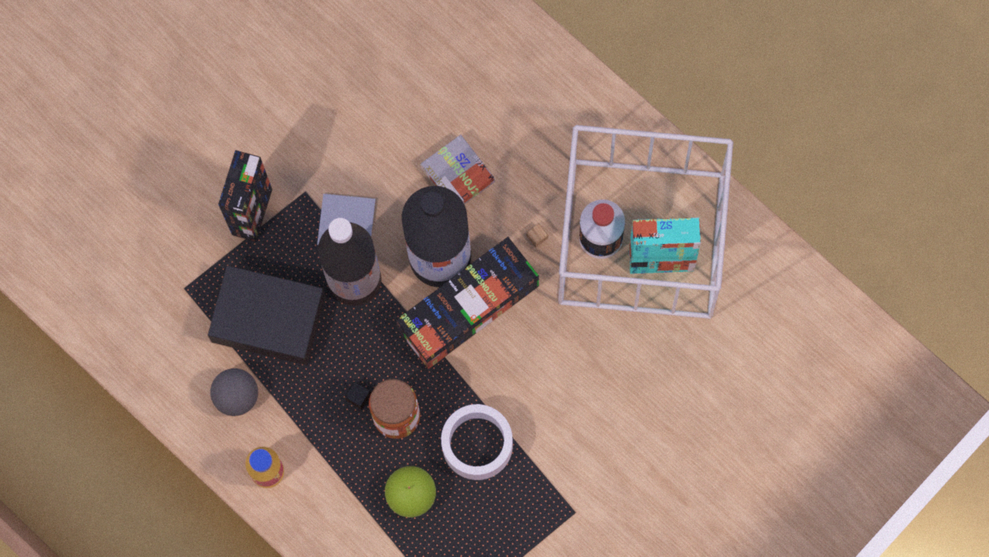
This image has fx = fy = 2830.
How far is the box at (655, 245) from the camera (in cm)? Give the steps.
Physical size ≈ 9.6 cm
Edges: (629, 246), (700, 244)
Size in the image = sqrt((700 - 629)^2 + (246 - 244)^2) = 71 px
Distance = focal length * physical size / size in the image = 2830 * 9.6 / 71 = 382.6 cm
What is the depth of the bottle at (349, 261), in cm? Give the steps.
Physical size ≈ 7.4 cm
Edges: (322, 268), (376, 255)
Size in the image = sqrt((376 - 322)^2 + (268 - 255)^2) = 56 px
Distance = focal length * physical size / size in the image = 2830 * 7.4 / 56 = 374.0 cm
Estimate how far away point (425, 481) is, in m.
3.878
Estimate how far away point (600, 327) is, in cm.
398.2
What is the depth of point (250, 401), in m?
3.916
